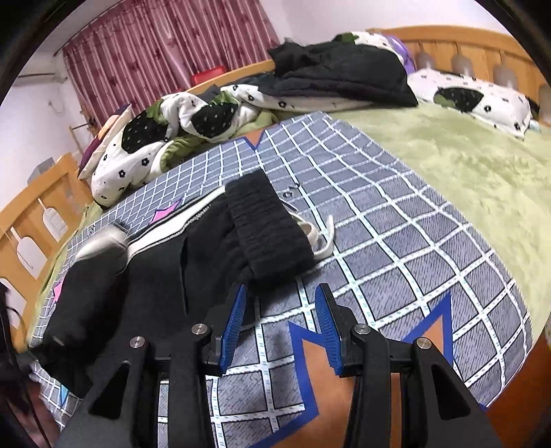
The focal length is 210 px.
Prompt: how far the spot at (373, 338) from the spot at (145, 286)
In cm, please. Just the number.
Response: 25.0

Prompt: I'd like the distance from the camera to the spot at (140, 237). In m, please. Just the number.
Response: 0.289

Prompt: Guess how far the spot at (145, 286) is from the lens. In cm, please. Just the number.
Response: 21.8

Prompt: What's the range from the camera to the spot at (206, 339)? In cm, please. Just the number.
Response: 7.2

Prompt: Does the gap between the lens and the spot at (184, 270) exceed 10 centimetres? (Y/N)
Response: Y.

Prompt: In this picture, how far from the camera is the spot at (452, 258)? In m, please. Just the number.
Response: 0.136

